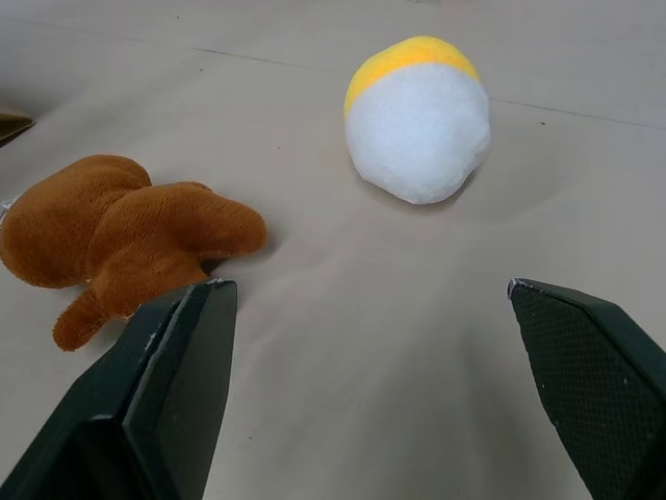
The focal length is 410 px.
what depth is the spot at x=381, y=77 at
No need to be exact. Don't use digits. Eighteen centimetres.
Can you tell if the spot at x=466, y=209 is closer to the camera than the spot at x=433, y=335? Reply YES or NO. NO.
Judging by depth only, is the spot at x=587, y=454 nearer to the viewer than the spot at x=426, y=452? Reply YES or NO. YES.
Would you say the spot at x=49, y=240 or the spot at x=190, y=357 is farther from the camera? The spot at x=49, y=240.
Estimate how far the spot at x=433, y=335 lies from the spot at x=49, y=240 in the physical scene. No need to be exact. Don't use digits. Fifteen centimetres.
